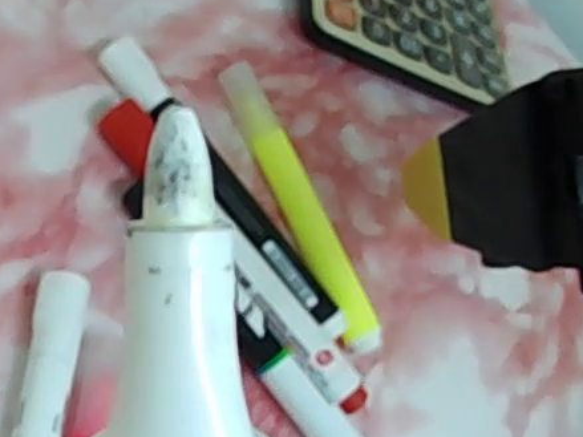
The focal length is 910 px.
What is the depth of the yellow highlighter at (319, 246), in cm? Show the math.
Actual size ≈ 13.4 cm
Opposite edges: (231, 66), (371, 351)
Apparent size = √((371 - 231)² + (351 - 66)²) = 318 px
Distance from the camera = focal length · actual size / apparent size = 910 · 13.4 / 318 = 38.3 cm
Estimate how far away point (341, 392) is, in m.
0.33
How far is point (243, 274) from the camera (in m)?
0.33
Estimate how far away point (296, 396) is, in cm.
31.7
